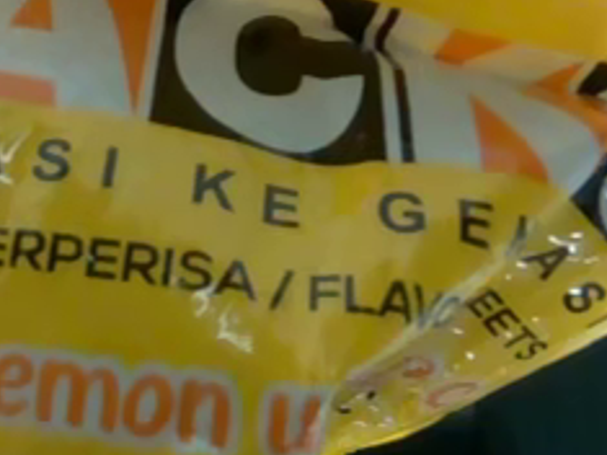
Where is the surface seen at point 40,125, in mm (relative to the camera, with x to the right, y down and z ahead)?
(-20, -8, 61)

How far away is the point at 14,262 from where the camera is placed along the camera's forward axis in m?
0.06

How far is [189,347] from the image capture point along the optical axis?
6.0cm

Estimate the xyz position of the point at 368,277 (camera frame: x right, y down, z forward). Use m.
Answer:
(0.004, 0.004, 0.066)

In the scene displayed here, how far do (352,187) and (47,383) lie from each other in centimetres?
2.8

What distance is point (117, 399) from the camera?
0.06 metres

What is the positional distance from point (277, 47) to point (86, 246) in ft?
0.08

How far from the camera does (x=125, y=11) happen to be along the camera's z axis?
6.7 centimetres

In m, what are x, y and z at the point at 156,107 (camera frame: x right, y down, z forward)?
(-0.012, -0.009, 0.064)

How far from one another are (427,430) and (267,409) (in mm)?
208

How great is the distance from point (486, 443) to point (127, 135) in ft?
0.69

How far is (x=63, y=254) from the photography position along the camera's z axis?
0.06 m

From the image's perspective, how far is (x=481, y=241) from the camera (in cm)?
7.0

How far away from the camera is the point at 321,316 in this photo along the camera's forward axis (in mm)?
64

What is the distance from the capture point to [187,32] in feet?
0.22

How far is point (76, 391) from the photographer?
58 millimetres
